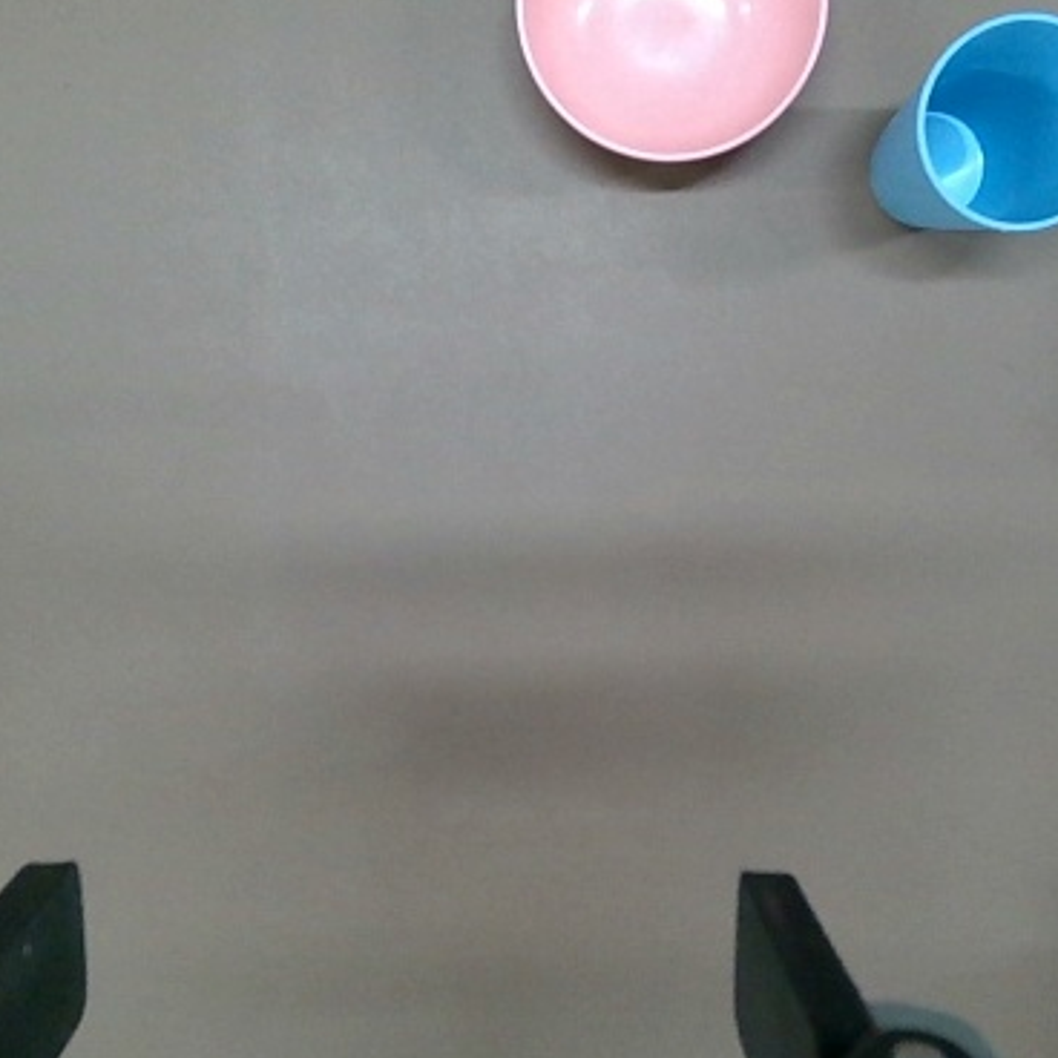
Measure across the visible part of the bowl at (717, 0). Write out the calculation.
Real size ≈ 13.6 cm
Edge pixels: (518, 0), (826, 0)
Apparent size = 826 - 518 = 308 px
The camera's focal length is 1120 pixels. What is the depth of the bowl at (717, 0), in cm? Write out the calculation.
Depth = focal length · real size / apparent size = 1120 · 13.6 / 308 = 49.5 cm
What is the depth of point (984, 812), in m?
0.573
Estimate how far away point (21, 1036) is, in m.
0.130
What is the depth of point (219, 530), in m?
0.566
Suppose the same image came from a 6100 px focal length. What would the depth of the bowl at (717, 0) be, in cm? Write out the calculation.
Depth = focal length · real size / apparent size = 6100 · 13.6 / 308 = 269.4 cm
